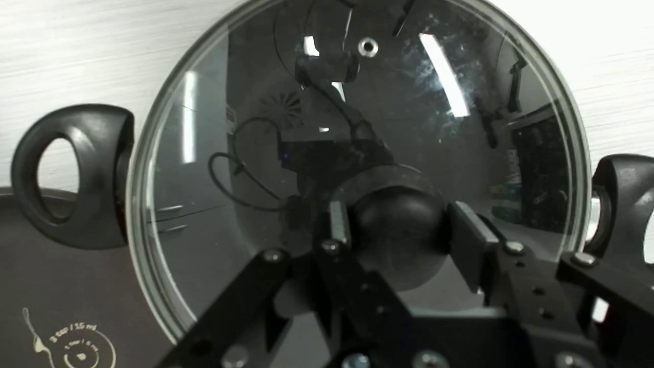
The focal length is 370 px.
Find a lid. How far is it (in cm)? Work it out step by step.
Location: (325, 88)
Edges: (128, 188), (569, 94)
Span in pixels = sqrt((569 - 128)^2 + (188 - 94)^2) = 451 px
Real span ≈ 24.8 cm
Distance = focal length * real span / span in pixels = 370 * 24.8 / 451 = 20.3 cm
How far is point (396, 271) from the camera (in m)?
0.163
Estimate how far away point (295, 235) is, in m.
0.211
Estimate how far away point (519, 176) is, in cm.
21.9
